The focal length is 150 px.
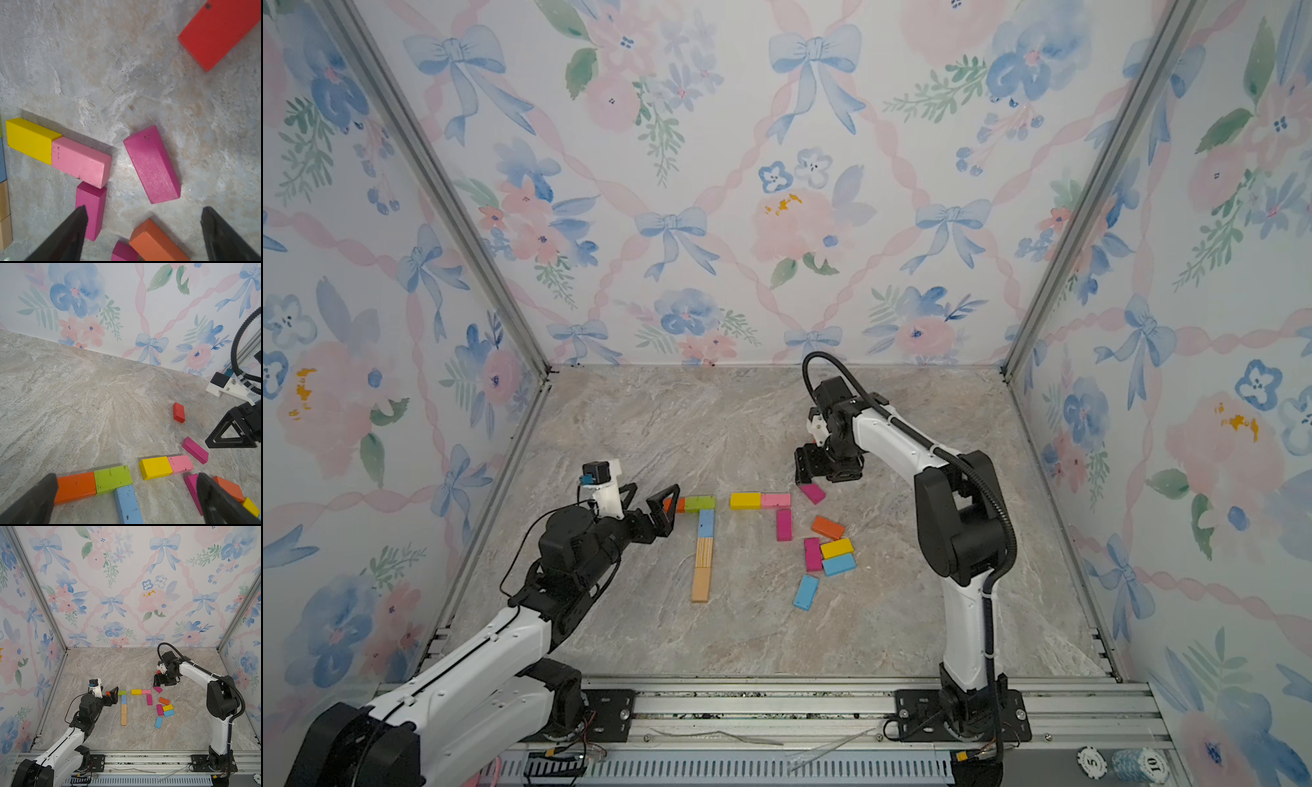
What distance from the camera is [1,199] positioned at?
235 mm

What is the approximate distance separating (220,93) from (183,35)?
49 mm

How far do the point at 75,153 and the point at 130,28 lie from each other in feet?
0.380

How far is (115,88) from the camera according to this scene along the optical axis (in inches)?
5.53

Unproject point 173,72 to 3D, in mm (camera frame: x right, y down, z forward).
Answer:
(35, -44, 119)

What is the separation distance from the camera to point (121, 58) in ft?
0.434

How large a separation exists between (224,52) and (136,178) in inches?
4.94

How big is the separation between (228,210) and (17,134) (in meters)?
0.226

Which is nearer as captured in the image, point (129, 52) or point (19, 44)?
point (129, 52)

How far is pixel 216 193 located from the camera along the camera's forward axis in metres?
0.129

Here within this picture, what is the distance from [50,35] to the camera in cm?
15.4

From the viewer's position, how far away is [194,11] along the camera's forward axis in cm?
10.4

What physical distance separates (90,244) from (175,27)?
0.817 ft

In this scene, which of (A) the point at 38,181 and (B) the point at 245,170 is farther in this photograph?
(A) the point at 38,181

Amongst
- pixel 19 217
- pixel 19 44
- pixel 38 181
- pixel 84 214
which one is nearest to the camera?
pixel 84 214

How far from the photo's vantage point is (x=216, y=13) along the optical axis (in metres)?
0.088

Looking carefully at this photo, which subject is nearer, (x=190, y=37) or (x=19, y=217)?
(x=190, y=37)

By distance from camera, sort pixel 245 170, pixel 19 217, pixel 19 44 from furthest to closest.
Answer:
pixel 19 217, pixel 19 44, pixel 245 170

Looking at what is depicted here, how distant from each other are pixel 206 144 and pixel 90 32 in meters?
0.136

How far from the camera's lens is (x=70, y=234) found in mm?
80

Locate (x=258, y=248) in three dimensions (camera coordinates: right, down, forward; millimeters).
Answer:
(117, 101, 128)

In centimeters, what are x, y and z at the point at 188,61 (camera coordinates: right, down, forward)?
(4.5, -5.0, 11.2)

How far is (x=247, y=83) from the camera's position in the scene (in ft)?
0.334
